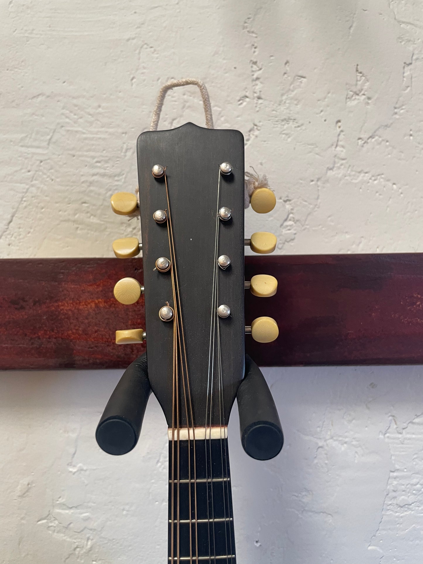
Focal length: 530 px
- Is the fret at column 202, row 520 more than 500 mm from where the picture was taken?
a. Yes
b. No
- b
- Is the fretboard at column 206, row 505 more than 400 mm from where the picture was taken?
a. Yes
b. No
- b
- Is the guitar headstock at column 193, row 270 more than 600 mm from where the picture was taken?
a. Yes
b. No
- b
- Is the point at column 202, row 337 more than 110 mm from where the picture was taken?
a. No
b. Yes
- b
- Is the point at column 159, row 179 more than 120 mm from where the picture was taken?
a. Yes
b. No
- a
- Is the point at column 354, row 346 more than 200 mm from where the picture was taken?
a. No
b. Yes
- b
